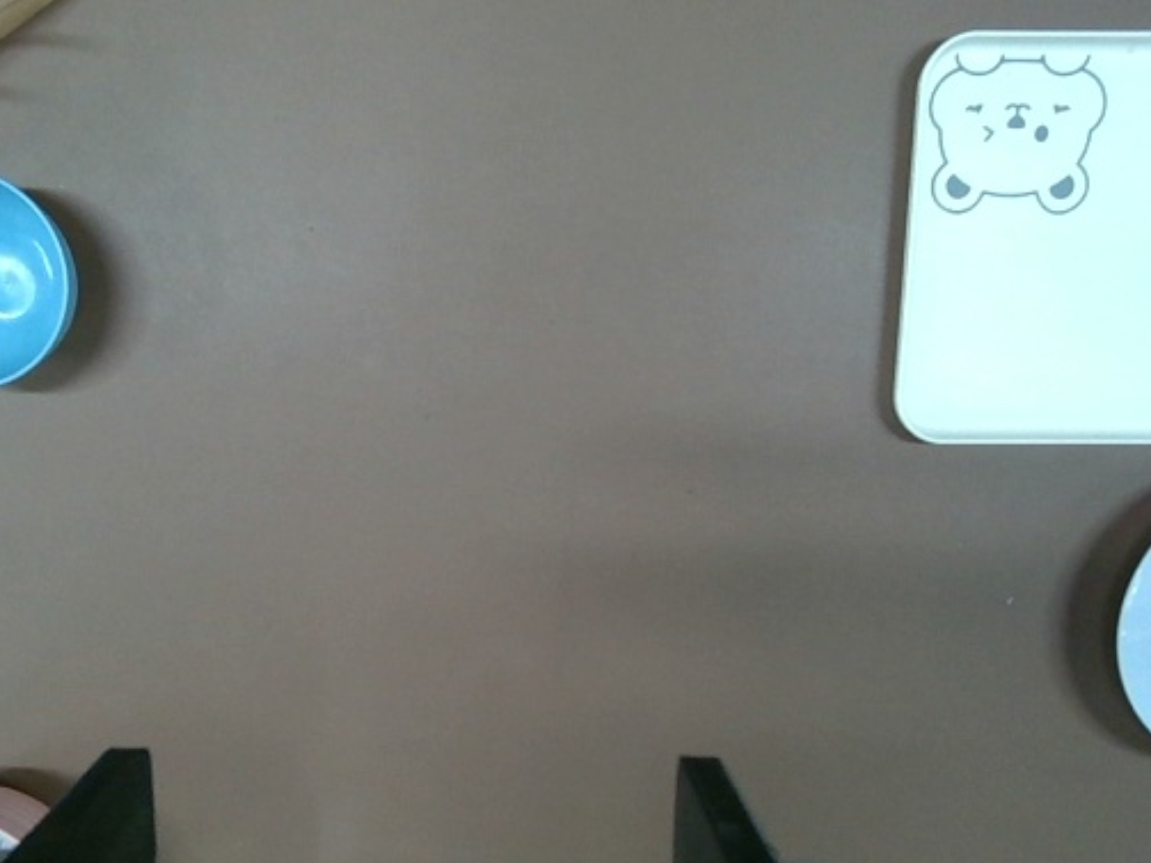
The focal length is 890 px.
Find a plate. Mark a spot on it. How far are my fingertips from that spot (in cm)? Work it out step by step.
Where the fingertips would meet: at (416, 803), depth ≈ 16.4 cm
Plate: at (1046, 330), depth ≈ 60.2 cm
Ahead = object depth - fingertip depth = 60.2 - 16.4 = 43.8 cm
Right of the fingertips ≈ 40.4 cm
Down from the fingertips ≈ -15.6 cm
Straight-line distance = √(ahead² + right² + down²) = √(43.8² + 40.4² + (-15.6)²) = 61.6 cm
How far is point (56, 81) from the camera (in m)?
0.576
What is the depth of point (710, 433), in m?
0.614
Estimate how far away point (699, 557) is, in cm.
62.7
